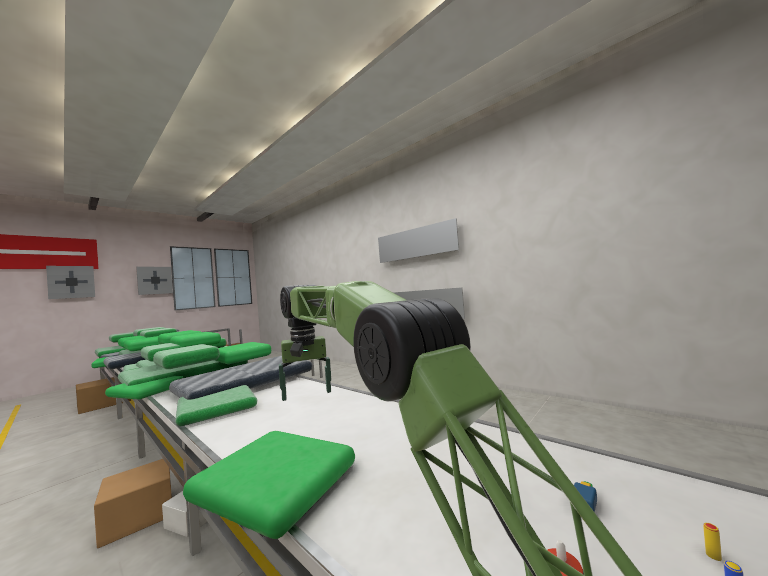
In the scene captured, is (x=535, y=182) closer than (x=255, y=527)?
No

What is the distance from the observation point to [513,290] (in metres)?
4.214

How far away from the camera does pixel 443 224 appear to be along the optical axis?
477.0 centimetres

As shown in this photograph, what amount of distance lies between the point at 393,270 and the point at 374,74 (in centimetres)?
321.5

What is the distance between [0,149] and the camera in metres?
4.441

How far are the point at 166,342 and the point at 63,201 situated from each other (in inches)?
241.99

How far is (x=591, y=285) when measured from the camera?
3592 millimetres

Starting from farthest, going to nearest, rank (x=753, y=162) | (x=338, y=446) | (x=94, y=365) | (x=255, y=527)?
1. (x=94, y=365)
2. (x=753, y=162)
3. (x=338, y=446)
4. (x=255, y=527)

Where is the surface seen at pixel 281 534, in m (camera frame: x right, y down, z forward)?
(-0.316, 0.759, 0.899)

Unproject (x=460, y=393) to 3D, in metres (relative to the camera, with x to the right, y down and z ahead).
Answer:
(0.080, 0.110, 0.306)

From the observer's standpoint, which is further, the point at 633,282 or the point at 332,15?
the point at 633,282

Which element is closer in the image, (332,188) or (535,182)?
(535,182)

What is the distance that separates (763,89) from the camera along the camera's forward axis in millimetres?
2664

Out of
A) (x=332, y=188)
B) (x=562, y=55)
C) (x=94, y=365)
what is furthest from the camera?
(x=332, y=188)

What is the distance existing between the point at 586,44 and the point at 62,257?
10192 millimetres

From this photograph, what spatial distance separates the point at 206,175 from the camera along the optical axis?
5890 millimetres

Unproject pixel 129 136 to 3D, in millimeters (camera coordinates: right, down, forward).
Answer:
(-3491, -2078, 4004)

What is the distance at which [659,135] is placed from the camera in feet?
10.276

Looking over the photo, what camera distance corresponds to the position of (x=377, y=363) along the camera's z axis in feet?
1.175

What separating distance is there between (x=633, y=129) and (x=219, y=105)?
5.036 metres

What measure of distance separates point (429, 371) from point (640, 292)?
162.09 inches

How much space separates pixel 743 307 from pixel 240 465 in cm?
437.4

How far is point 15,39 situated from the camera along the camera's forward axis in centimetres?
272.2
